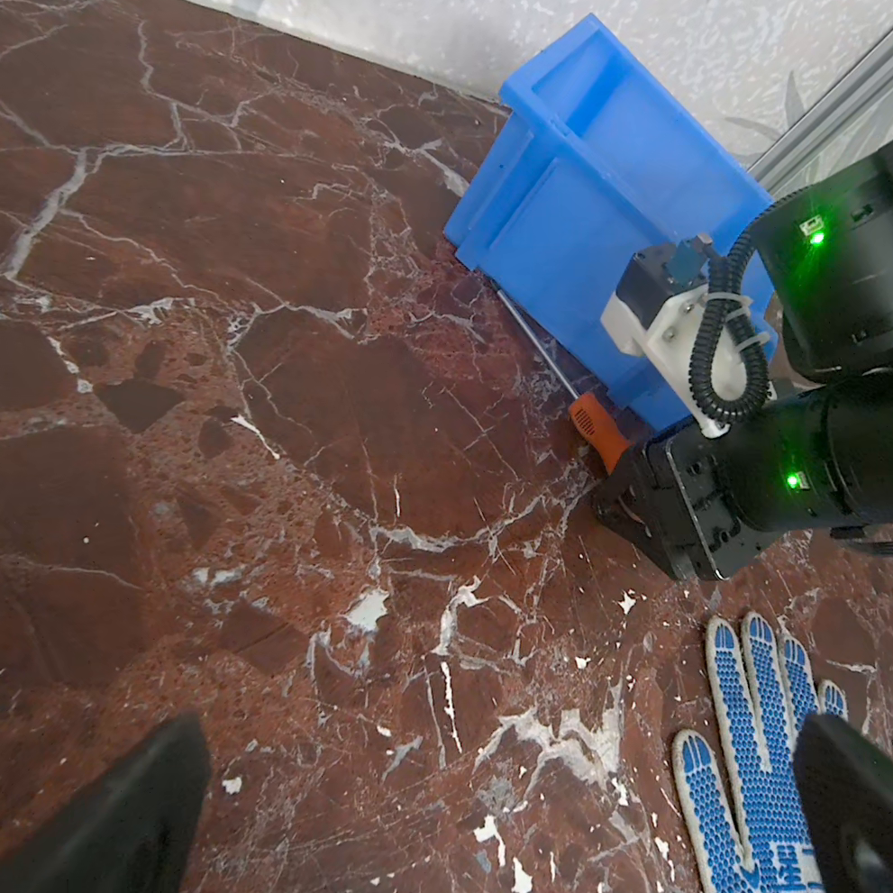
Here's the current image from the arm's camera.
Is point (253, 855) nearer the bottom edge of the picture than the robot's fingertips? yes
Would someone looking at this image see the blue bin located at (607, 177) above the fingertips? yes
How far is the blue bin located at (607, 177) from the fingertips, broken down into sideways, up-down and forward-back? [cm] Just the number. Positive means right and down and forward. (+6.3, -4.5, +28.5)
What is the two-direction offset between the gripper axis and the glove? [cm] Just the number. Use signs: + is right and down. (+13.9, +25.9)
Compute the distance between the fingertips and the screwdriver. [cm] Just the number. 29.9
